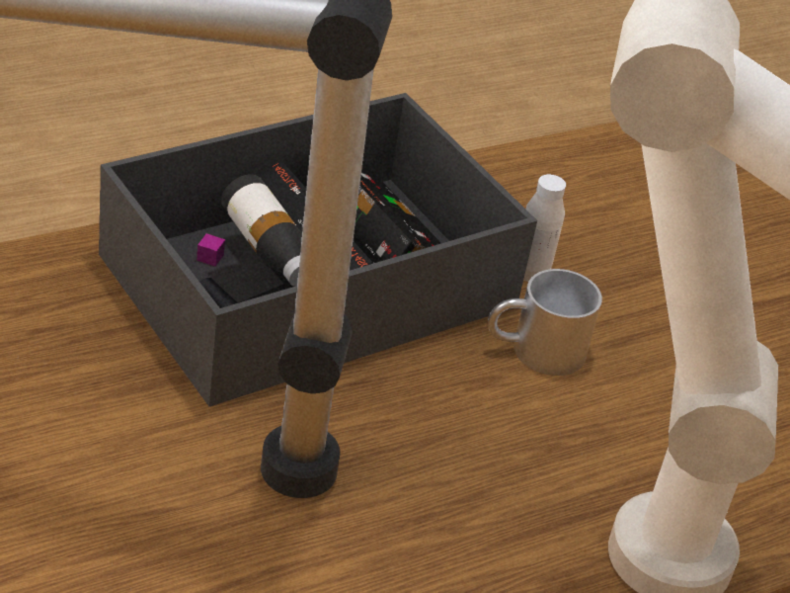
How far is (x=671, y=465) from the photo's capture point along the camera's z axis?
1430 millimetres

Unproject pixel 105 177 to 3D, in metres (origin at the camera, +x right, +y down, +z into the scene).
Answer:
(-0.301, -0.123, 1.680)

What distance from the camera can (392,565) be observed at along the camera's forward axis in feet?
4.841

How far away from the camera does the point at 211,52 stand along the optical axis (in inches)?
135.62

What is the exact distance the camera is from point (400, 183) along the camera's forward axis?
75.34 inches

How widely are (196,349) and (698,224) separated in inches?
22.00

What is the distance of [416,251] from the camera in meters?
1.640

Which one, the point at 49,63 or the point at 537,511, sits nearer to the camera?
the point at 537,511

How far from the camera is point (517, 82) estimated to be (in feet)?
11.538

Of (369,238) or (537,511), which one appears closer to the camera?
(537,511)

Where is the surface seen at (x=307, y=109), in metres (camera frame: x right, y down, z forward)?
(-0.180, -0.385, 3.329)

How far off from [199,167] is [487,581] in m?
0.567

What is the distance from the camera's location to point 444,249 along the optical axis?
65.04 inches

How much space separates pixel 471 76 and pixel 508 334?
187.5 centimetres

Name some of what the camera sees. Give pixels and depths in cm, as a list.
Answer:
- mug (550, 331): 166.9 cm

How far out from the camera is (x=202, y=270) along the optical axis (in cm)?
175.6

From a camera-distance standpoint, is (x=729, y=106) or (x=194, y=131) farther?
(x=194, y=131)

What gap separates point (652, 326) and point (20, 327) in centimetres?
68.0
